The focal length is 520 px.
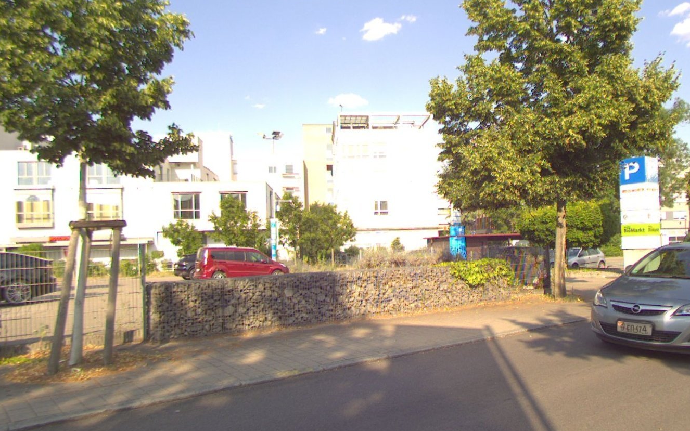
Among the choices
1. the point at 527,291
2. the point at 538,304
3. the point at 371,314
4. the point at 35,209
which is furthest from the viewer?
the point at 35,209

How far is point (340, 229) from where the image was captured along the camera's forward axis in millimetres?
45128

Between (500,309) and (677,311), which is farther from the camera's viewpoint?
(500,309)

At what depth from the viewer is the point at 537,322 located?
8.65 metres

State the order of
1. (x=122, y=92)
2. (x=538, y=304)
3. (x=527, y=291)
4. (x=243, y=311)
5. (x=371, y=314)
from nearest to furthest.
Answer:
(x=122, y=92)
(x=243, y=311)
(x=371, y=314)
(x=538, y=304)
(x=527, y=291)

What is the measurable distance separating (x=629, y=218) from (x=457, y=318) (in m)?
14.5

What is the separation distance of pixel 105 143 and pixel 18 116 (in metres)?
0.84

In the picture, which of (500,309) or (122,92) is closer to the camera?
(122,92)

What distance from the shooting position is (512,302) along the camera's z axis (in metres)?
11.2

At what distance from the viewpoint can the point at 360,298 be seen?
30.5ft

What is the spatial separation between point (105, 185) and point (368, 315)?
52438 mm

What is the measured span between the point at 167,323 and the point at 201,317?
1.56ft

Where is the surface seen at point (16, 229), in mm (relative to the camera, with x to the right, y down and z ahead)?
(-33284, 1377, 54988)

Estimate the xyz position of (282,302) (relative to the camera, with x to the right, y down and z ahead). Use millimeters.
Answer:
(-1009, 1371, 8455)

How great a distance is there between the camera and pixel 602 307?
6.78m

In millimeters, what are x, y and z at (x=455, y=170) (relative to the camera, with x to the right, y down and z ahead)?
(2969, -1143, 13693)

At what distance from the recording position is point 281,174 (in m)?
80.2

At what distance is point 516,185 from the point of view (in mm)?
10357

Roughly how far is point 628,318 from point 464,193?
7468mm

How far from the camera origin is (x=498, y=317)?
29.8ft

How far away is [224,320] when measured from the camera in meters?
7.83

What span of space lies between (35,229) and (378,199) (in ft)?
123
